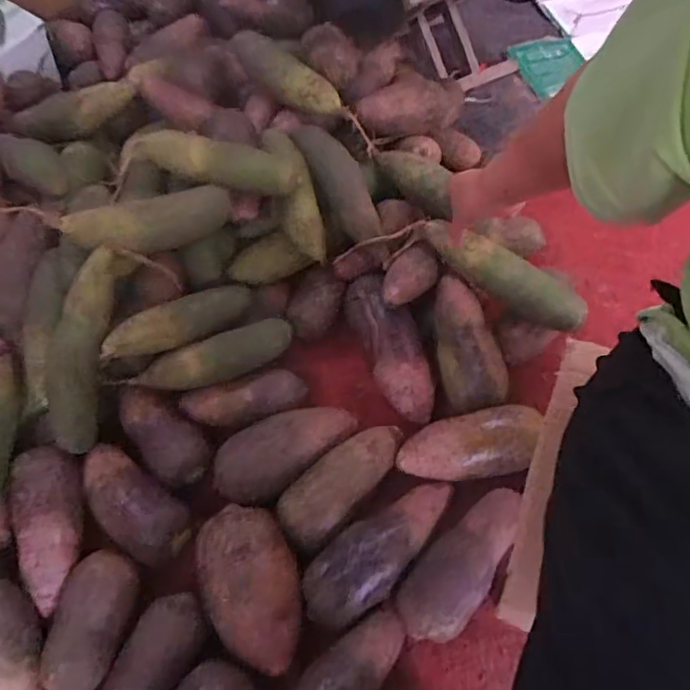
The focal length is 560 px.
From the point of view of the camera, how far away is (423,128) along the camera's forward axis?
0.839 m

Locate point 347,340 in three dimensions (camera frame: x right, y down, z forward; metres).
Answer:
(0.004, -0.006, 0.728)

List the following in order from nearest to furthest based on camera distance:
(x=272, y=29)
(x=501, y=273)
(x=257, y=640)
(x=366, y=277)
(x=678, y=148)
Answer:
1. (x=678, y=148)
2. (x=257, y=640)
3. (x=501, y=273)
4. (x=366, y=277)
5. (x=272, y=29)

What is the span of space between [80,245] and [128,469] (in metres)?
0.260

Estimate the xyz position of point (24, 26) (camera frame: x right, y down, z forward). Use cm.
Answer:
(-59.3, -59.0, 103.1)

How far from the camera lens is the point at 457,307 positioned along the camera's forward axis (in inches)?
25.89

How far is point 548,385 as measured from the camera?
2.323 ft

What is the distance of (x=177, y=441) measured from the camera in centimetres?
63.3

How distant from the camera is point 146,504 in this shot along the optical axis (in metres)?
0.593

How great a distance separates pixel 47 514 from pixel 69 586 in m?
0.081

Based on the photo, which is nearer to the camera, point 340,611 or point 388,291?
point 340,611

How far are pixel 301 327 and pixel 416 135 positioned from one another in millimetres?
354

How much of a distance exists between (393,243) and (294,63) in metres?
0.301

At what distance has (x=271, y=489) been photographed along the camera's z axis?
1.990 ft

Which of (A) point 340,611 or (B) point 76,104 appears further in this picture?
(B) point 76,104

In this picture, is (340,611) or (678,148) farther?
(340,611)

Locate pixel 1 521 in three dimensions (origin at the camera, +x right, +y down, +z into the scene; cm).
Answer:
(-37.0, 19.0, 60.0)

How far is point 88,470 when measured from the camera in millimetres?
615

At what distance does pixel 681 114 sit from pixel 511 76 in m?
1.022

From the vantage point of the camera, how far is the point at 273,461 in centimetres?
60.7

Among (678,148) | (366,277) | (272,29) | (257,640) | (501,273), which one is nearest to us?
(678,148)

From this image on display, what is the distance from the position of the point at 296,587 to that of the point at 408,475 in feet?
0.564

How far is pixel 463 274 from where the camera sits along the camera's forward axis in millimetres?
667
